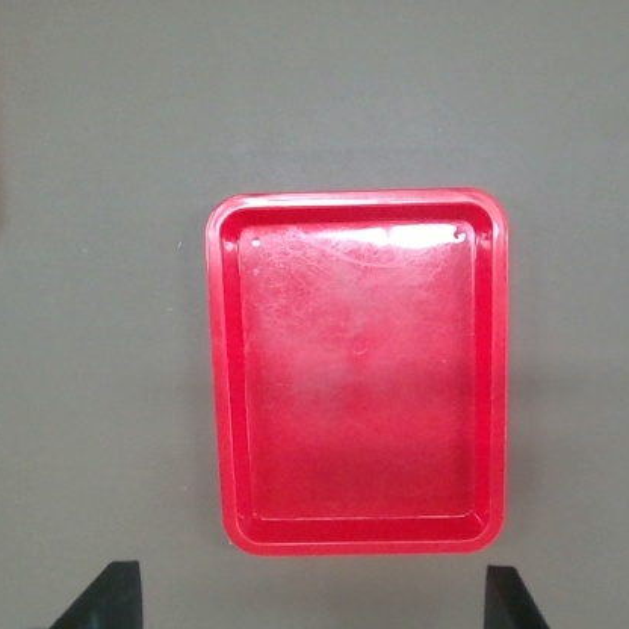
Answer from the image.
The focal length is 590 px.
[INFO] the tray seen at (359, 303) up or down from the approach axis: up
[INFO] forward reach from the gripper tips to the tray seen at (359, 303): 0.391 m
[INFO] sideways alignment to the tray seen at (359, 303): right 0.016 m
